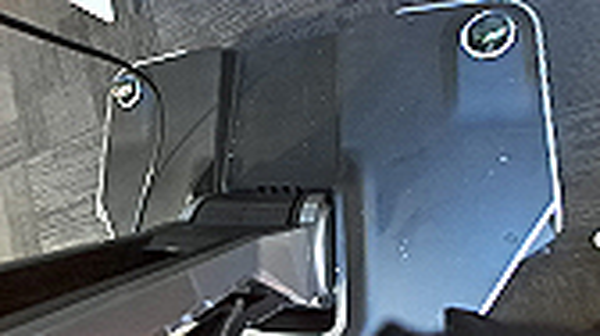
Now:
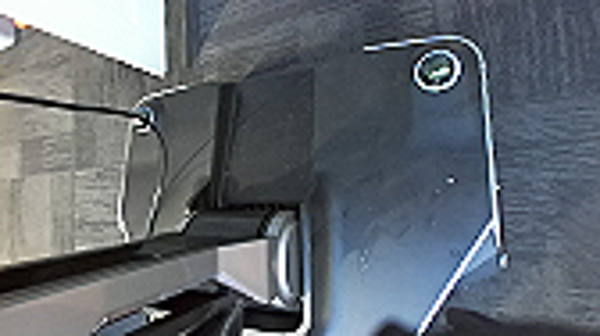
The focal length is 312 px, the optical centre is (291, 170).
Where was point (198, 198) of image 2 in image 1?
[201, 181]
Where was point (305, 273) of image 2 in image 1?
[338, 265]
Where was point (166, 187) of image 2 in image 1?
[159, 170]
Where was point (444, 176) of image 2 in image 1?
[497, 154]
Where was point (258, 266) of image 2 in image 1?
[300, 259]
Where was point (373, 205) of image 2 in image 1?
[413, 187]
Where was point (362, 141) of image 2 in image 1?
[399, 114]
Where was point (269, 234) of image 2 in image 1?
[302, 221]
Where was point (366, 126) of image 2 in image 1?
[402, 98]
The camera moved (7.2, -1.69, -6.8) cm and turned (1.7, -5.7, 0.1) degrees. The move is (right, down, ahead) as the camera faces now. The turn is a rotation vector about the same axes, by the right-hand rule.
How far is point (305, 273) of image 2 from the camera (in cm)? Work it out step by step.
Match in image 1: (338, 265)
Lens distortion: small
Without the rotation = (338, 265) rotated by (-1.7, 5.7, -0.1) degrees = (371, 277)
Shift in x = 371 - 305 = 66 px
Pixels from centre = 371 - 291 = 80 px
Depth = (focal length × move right - pixels from centre × move ahead) / shift = (312 × 7.2 - 80 × (-6.8)) / 66 = (2246.4 - (-544)) / 66 = 2790.4 / 66 = 42.3 cm
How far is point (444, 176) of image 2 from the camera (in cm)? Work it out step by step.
Match in image 1: (497, 154)
Lens distortion: small
Without the rotation = (497, 154) rotated by (-1.7, 5.7, -0.1) degrees = (545, 162)
Shift in x = 545 - 444 = 101 px
Pixels from centre = 545 - 291 = 254 px
Depth = (focal length × move right - pixels from centre × move ahead) / shift = (312 × 7.2 - 254 × (-6.8)) / 101 = (2246.4 - (-1727.2)) / 101 = 3973.6 / 101 = 39.3 cm
